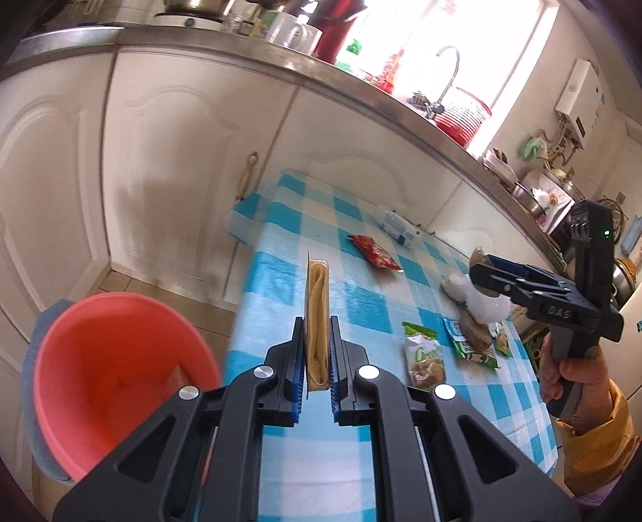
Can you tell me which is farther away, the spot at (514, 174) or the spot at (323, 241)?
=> The spot at (514, 174)
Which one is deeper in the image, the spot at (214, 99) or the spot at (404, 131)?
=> The spot at (404, 131)
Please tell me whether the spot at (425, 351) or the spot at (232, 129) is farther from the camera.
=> The spot at (232, 129)
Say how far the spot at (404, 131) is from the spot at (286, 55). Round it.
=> Around 10 inches
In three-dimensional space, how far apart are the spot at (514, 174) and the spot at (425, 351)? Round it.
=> Around 40 inches
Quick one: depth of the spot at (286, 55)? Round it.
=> Around 12 inches
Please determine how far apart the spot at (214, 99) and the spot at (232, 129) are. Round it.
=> Around 3 inches
